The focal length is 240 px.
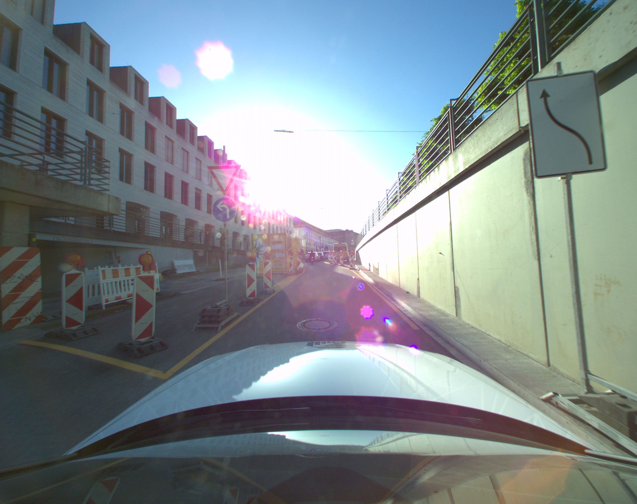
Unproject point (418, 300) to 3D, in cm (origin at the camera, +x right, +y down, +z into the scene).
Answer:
(259, 133, 645)

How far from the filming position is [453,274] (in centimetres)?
491

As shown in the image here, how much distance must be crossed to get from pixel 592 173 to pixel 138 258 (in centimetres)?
1765

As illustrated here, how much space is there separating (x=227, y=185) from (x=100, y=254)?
1154cm

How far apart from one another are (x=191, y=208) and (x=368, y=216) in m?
21.5

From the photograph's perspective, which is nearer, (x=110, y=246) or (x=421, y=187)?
(x=421, y=187)

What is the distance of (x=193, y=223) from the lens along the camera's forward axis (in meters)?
29.7

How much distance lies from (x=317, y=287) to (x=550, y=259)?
25.9 feet

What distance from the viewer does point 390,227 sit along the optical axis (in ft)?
32.7

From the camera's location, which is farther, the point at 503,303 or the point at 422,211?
the point at 422,211

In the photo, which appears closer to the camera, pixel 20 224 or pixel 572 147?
pixel 572 147

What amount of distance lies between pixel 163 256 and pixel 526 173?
18325mm

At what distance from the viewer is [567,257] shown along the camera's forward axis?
2.49 metres

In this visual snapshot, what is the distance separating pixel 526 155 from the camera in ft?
7.29

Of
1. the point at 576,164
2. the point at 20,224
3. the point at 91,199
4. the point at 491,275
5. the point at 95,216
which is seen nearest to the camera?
the point at 576,164

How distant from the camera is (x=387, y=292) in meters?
8.19

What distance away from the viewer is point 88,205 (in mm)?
5868

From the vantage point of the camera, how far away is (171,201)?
24.4m

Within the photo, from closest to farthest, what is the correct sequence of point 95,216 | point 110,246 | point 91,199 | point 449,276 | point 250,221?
point 449,276 → point 91,199 → point 95,216 → point 110,246 → point 250,221

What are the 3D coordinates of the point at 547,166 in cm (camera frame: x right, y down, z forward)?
(206, -76, 219)

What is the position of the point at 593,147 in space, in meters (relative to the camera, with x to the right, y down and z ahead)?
(2.45, -0.92, 2.16)

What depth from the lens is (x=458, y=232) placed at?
4646 mm

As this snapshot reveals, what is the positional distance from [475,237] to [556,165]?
6.71 ft
